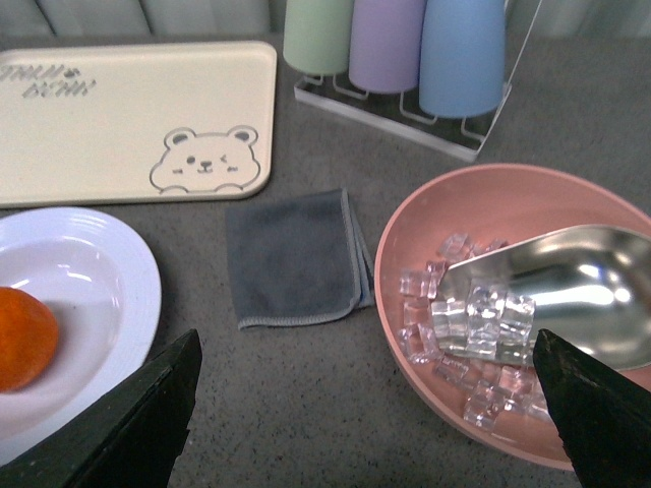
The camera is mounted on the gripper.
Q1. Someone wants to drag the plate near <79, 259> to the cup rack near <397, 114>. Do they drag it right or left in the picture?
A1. right

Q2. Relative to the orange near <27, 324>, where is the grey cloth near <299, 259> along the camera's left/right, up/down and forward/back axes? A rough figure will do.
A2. right: 7 inches / up: 2 inches / forward: 3 inches

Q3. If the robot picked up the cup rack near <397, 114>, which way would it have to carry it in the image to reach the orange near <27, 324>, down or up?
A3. down

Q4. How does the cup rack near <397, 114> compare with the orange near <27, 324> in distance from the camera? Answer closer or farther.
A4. farther

